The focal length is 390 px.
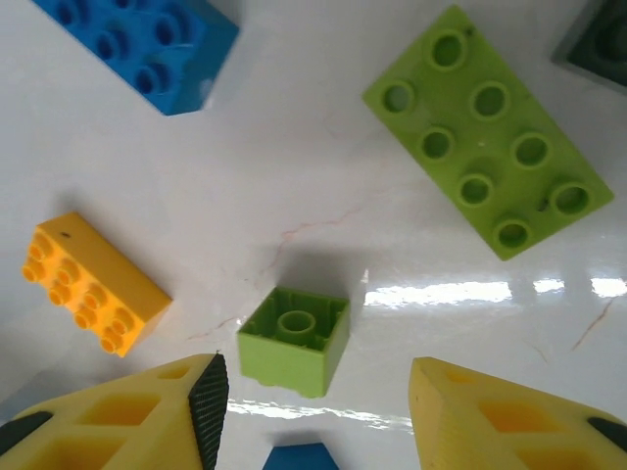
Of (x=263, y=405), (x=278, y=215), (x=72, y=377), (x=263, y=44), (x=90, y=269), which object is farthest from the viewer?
(x=72, y=377)

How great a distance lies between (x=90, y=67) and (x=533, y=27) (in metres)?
0.150

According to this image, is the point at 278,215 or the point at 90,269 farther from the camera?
the point at 90,269

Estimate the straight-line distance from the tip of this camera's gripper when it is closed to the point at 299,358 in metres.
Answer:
0.031

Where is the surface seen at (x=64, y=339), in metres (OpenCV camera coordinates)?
(-0.147, 0.062, 0.227)

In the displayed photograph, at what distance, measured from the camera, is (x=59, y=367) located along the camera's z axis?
0.242 m

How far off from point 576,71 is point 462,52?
1.22 inches

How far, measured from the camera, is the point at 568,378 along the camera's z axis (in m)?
0.128

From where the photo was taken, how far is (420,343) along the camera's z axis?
14.3cm

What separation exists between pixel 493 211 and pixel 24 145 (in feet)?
0.649

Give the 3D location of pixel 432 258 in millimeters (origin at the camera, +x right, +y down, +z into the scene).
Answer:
(40, 8, 129)

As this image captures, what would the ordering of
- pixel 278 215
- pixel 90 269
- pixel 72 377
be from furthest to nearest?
pixel 72 377, pixel 90 269, pixel 278 215

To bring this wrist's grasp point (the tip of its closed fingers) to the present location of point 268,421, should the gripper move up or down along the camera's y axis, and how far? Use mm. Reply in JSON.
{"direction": "down", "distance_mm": 59}

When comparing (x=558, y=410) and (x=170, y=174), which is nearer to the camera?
(x=558, y=410)

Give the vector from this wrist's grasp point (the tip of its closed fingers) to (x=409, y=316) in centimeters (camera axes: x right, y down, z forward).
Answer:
(3.4, -0.4, 4.6)

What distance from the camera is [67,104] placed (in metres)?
0.157

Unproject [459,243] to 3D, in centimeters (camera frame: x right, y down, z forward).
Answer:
(4.8, 0.3, 12.3)

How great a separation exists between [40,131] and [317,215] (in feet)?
0.432

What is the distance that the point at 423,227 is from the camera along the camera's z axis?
12.5 cm

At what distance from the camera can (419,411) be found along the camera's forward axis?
8.6 centimetres

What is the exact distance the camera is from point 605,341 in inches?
4.69

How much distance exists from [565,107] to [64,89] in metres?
0.178

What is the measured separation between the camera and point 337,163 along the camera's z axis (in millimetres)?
127

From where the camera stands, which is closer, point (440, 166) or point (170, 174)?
point (440, 166)

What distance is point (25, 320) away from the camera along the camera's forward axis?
0.234m

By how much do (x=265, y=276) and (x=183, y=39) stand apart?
89mm

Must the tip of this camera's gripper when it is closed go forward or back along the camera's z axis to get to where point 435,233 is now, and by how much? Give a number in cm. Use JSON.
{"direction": "forward", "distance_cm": 3.1}
